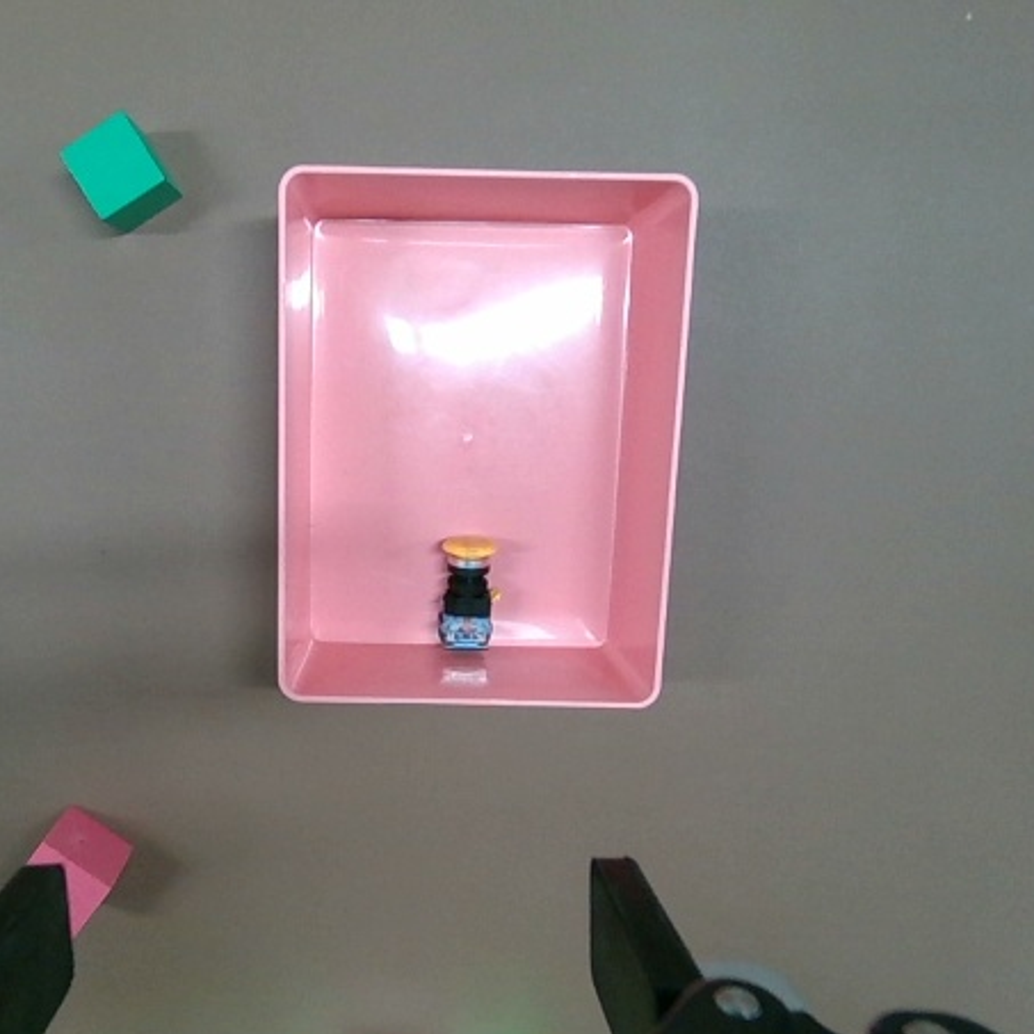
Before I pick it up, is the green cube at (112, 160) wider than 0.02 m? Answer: Yes
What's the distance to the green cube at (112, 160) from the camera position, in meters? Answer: 0.550 m
